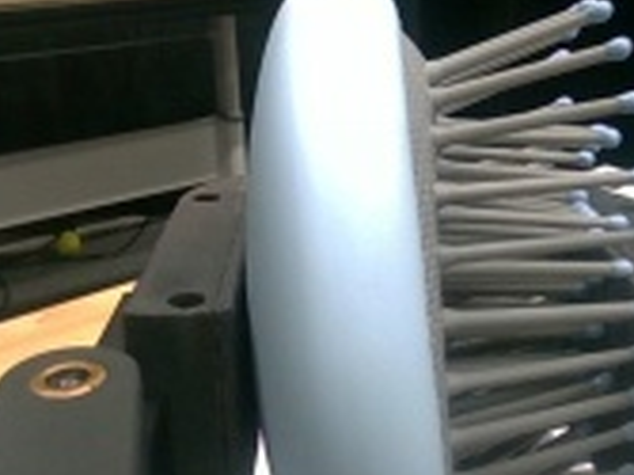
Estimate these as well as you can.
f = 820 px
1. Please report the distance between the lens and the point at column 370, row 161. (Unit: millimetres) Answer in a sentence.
It's about 79 mm away.
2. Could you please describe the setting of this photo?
It looks like an indoor workspace, with a light wooden surface and dark furniture or equipment in the background.
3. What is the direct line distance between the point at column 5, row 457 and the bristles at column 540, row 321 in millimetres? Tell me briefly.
Roughly 58 mm.
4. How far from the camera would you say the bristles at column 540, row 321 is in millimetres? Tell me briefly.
About 93 mm from the camera.
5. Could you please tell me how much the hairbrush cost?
I can't tell from the photo.
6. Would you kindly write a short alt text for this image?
Close-up side view of a pale blue hairbrush with grey bristles next to dark gripper parts.
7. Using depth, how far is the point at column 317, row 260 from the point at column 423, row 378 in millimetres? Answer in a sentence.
I get 15 mm.
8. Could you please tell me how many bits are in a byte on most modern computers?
Eight bits
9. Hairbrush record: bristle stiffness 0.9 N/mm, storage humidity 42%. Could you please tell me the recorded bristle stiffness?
0.9 N/mm
